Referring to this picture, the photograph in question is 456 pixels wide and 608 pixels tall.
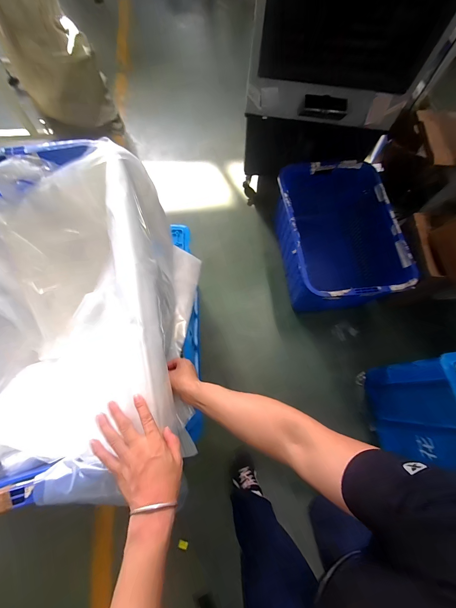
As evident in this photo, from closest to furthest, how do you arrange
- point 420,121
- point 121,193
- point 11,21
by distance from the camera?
point 121,193 < point 420,121 < point 11,21

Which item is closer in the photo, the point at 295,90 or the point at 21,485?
the point at 21,485

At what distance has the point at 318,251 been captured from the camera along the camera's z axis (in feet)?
5.128

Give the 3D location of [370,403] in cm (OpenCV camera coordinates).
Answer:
(69.3, 48.2, 125.5)

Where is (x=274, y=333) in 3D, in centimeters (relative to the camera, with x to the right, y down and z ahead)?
(26.7, 16.9, 149.6)

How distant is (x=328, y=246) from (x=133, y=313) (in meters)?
1.331

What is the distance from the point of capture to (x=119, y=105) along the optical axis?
1.904m

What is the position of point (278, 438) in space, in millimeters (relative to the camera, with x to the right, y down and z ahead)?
(74, 199, 383)

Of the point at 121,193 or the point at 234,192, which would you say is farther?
the point at 234,192

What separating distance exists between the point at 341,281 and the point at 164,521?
1.488m

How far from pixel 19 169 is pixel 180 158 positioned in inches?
55.05

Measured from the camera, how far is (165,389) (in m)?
0.467

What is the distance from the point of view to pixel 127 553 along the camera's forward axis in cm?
30.9

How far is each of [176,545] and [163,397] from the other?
96.6 cm

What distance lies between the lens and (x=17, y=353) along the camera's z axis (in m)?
0.617

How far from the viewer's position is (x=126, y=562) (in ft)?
0.997

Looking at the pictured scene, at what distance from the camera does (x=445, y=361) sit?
0.862m

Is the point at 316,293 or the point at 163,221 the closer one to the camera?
the point at 163,221

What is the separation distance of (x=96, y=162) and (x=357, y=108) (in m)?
1.210

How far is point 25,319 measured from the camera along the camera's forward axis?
641 mm

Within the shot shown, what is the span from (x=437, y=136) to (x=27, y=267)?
168.1cm

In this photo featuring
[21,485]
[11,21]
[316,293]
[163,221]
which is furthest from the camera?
[11,21]

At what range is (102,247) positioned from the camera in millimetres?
674
